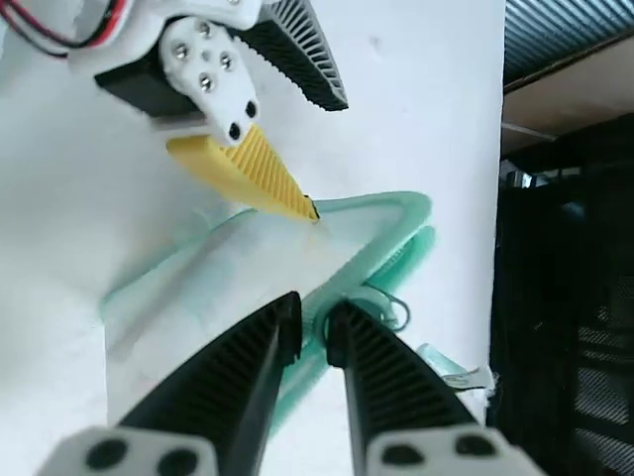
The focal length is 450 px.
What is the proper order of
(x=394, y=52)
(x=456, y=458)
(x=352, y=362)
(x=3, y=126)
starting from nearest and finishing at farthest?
(x=456, y=458)
(x=352, y=362)
(x=3, y=126)
(x=394, y=52)

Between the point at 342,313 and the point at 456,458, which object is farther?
the point at 342,313

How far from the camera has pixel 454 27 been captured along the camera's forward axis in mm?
384

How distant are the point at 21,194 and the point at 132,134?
6.8 centimetres

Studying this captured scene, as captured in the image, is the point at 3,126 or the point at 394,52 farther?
the point at 394,52

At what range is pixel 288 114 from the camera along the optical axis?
1.042 ft

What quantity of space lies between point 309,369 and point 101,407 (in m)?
0.21

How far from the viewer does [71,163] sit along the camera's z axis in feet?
0.83

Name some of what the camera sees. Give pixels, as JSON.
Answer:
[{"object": "pouch", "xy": [382, 213]}]

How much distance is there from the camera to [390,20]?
35.1 cm

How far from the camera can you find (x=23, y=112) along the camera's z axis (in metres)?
0.24

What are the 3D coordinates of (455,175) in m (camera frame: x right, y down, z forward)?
(0.117, -0.058, 0.410)

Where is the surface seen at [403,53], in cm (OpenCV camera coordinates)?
(6.1, -14.9, 36.2)

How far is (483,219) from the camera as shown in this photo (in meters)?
0.44

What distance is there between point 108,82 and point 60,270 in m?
0.16

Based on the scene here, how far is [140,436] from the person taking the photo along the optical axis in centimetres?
7.7

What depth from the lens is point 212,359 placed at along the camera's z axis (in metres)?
0.10

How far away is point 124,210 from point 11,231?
58 mm
